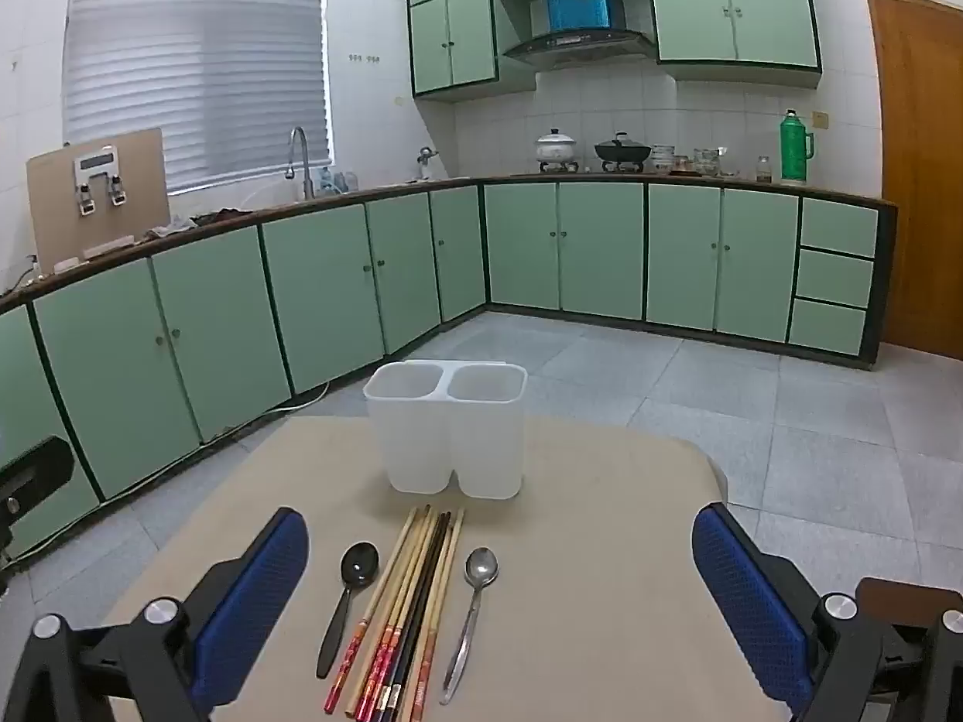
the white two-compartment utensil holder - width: 0.147m.
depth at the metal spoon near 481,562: 0.389m.
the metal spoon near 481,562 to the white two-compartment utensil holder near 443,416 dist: 0.138m.
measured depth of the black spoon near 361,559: 0.381m.
